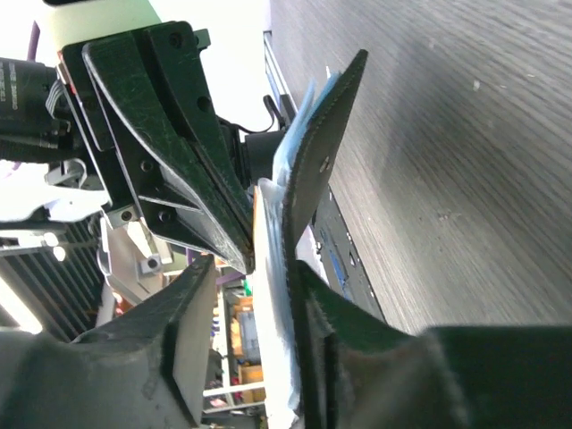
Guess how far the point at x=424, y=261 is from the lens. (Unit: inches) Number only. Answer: 7.7
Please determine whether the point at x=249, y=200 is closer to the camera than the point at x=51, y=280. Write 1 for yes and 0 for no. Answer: 1
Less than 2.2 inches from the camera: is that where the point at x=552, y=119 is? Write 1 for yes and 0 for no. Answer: 0
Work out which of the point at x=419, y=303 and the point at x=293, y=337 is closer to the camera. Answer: point at x=293, y=337
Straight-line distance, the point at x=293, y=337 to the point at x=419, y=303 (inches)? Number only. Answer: 4.3
